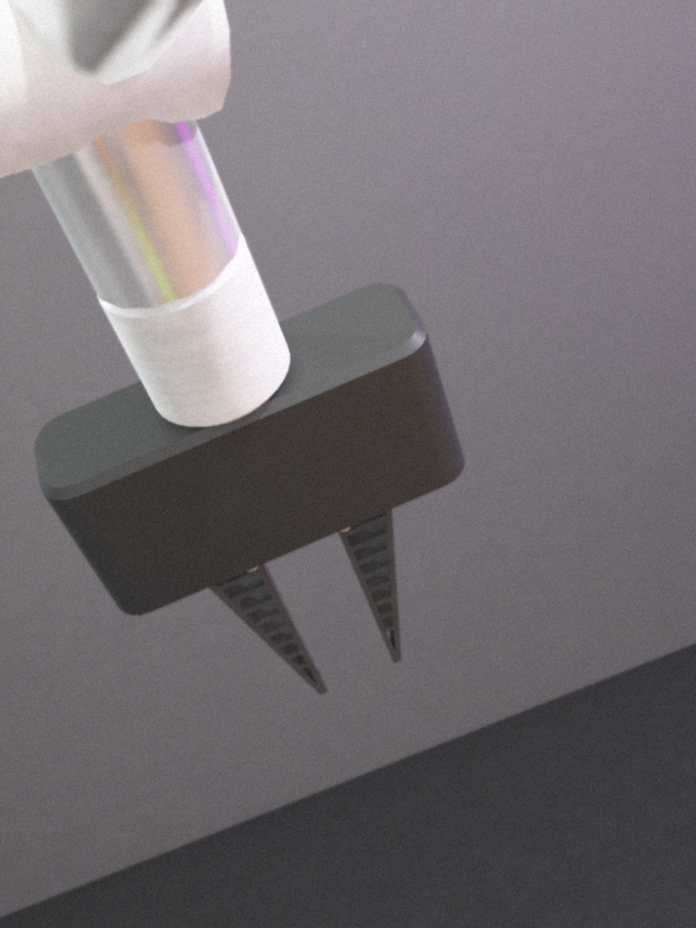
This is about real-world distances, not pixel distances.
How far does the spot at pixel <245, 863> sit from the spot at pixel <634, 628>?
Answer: 0.90 m.
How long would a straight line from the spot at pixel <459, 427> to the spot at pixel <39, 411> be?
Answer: 0.78 m.
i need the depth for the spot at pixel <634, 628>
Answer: 2.48 m.
